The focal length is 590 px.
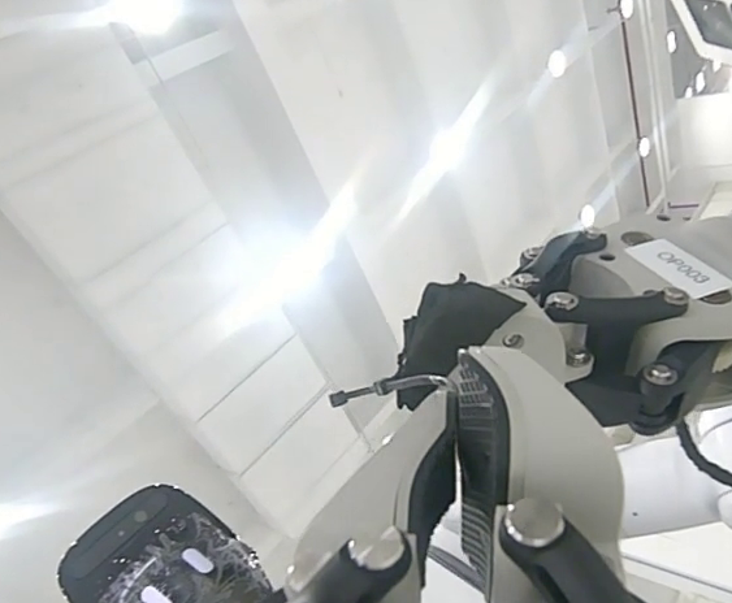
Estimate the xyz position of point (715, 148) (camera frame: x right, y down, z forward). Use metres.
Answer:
(4.105, -1.759, 6.458)

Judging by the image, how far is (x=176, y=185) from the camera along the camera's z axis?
3.454 meters

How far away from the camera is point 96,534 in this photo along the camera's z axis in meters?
0.611

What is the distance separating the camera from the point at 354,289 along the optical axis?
15.516ft

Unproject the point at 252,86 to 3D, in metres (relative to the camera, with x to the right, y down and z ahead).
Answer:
(-0.651, -1.303, 4.016)

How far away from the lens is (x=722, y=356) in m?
0.160

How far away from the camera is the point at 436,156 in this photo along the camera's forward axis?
193.25 inches

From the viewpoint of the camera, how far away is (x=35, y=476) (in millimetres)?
3400

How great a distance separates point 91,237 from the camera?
325.2cm

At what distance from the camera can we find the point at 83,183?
320.8 centimetres

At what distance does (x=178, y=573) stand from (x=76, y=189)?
295.1cm

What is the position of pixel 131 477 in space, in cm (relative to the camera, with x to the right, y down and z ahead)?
(-140.2, 111.8, 371.3)

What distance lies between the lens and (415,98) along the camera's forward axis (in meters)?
4.719

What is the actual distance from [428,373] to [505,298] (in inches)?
1.14
